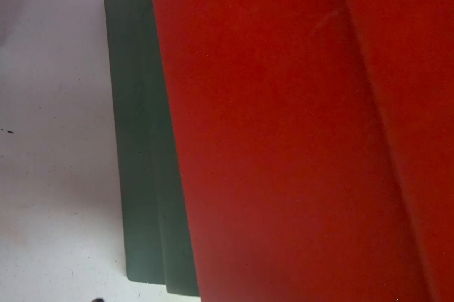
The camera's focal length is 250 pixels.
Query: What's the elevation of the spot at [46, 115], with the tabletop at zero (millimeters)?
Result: 0 mm
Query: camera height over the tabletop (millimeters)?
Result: 218 mm
